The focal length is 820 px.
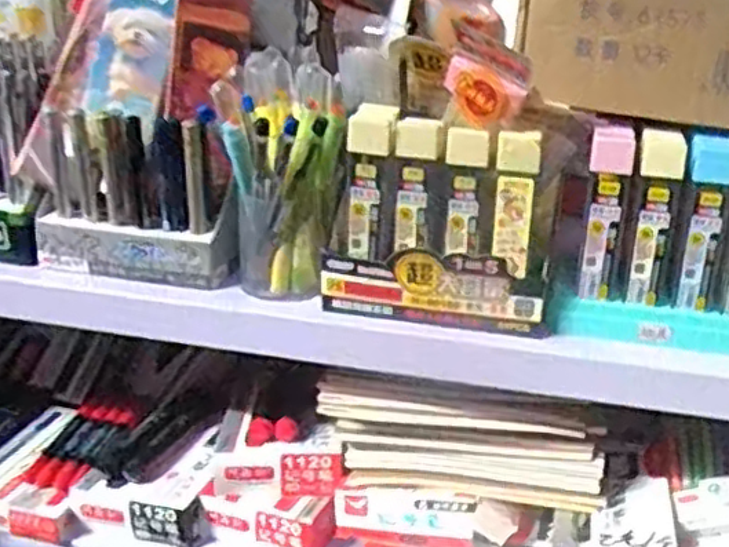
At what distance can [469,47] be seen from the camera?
1.465 ft

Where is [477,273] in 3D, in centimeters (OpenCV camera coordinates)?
(6.9, 0.0, 49.1)

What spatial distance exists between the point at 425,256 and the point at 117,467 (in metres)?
0.321

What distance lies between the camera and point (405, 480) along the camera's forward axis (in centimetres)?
59.5

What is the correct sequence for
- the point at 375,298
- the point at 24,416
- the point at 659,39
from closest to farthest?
the point at 659,39
the point at 375,298
the point at 24,416

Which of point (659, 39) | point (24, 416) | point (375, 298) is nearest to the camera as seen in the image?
point (659, 39)

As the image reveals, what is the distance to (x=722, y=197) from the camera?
457mm

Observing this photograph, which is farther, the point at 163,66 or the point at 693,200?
the point at 163,66

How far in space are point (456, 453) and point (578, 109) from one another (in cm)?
25.4

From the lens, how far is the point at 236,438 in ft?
2.069

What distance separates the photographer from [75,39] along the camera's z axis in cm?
57.7

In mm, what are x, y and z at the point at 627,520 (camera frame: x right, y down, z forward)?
(184, 172, 549)

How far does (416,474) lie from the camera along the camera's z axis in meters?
0.595

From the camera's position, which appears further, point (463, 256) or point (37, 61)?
point (37, 61)

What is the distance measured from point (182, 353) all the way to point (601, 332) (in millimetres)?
413

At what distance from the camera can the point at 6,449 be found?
2.294 feet

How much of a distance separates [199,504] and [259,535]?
5.1 cm

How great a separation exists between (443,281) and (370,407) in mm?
121

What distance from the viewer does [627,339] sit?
1.624 feet

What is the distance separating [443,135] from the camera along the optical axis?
0.485 m

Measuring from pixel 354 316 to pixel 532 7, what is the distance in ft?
0.708

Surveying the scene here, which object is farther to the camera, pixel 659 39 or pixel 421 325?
pixel 421 325

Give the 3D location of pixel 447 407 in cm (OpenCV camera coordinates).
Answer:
(5.8, 9.2, 55.9)
